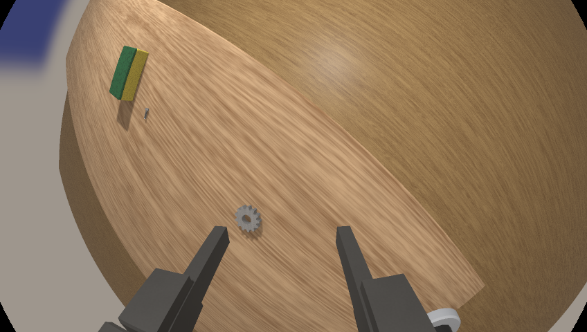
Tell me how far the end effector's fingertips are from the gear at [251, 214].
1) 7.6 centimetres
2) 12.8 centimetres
2
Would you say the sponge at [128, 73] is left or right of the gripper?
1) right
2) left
2
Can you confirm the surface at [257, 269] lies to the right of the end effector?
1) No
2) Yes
1
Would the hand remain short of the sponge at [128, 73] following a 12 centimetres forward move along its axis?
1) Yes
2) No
1
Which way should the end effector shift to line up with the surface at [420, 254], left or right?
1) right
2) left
1
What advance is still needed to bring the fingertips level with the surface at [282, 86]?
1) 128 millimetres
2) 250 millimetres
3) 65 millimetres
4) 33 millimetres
1
